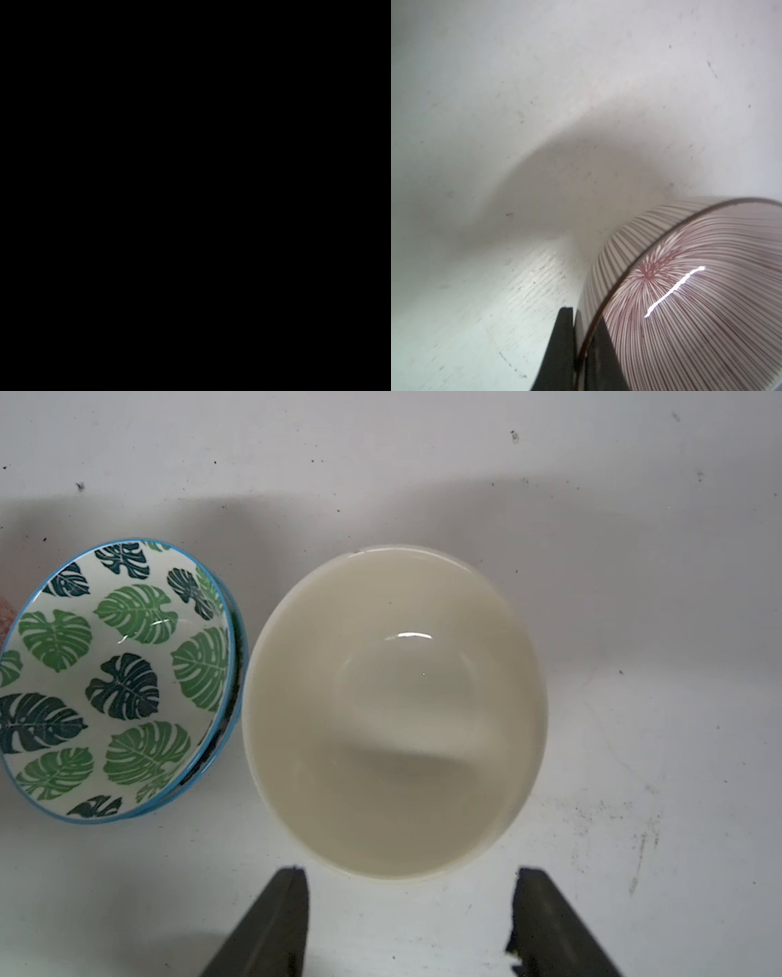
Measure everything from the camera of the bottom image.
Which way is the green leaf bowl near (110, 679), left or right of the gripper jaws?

left

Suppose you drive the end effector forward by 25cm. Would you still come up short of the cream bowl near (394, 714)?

nope

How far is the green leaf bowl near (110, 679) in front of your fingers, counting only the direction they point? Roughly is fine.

approximately 15cm

